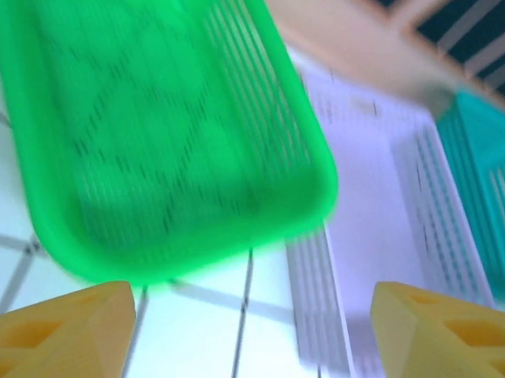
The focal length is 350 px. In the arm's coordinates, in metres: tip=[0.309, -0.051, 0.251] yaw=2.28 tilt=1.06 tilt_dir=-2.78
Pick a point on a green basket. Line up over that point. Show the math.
Green basket: at (173, 150)
Where the gripper would land: (96, 336)
Gap right in the image ~ 0.041 m
Gap up in the image ~ 0.183 m
Image right, in the arm's axes = (cos(yaw), sin(yaw)) = (cos(2.28), sin(2.28)) = (-0.651, 0.759)
Image up, in the arm's axes = (-sin(yaw), cos(yaw)) = (-0.759, -0.651)
Move = gap right * image right + gap up * image up = 0.041 * (-0.651, 0.759) + 0.183 * (-0.759, -0.651) = (-0.166, -0.088) m
Target = tip + move = (0.309, -0.051) + (-0.166, -0.088) = (0.143, -0.139) m
Distance to move = sqrt((-0.166)**2 + (-0.088)**2) = 0.188 m
Already lined up (within 0.02 m)? 0.188 >= 0.02, so no
